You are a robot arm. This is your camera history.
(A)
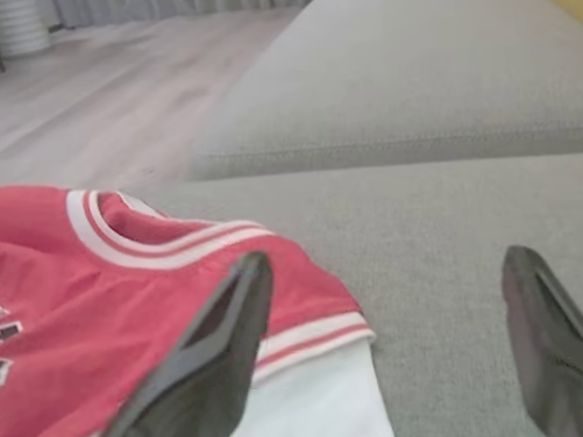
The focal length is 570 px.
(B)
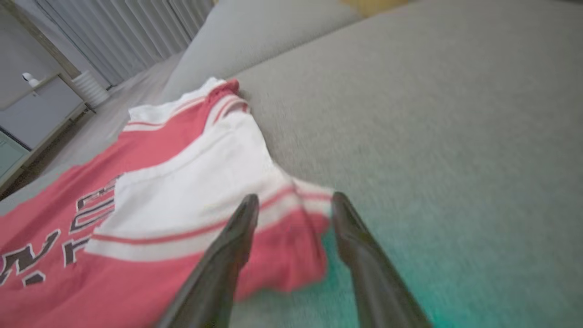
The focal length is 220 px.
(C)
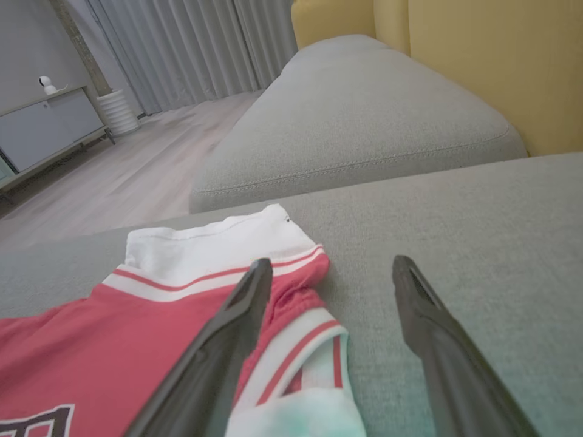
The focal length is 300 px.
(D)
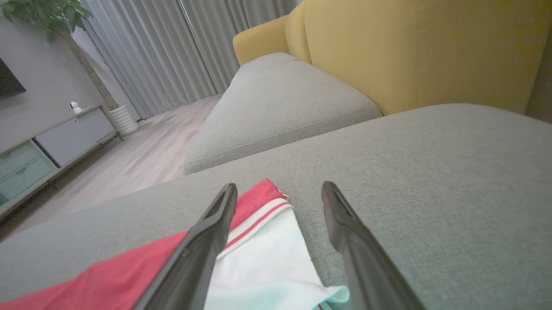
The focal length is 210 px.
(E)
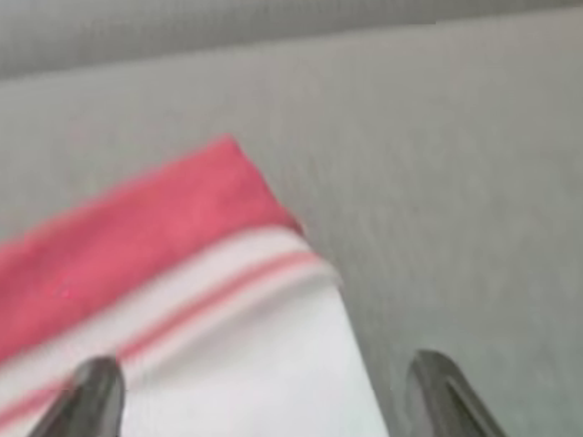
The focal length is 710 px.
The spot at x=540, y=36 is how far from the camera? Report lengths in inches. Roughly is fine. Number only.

12

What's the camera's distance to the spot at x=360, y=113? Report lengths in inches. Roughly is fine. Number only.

10

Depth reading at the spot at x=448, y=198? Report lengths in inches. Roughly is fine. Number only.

8

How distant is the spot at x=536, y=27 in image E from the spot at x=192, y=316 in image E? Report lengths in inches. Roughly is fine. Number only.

9

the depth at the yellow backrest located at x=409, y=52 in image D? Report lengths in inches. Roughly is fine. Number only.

16

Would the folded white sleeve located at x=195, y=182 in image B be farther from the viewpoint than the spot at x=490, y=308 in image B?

yes

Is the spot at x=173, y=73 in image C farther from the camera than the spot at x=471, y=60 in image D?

yes

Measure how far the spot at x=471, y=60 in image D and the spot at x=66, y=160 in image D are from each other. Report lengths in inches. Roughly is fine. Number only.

111

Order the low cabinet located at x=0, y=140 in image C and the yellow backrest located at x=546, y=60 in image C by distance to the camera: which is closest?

yellow backrest

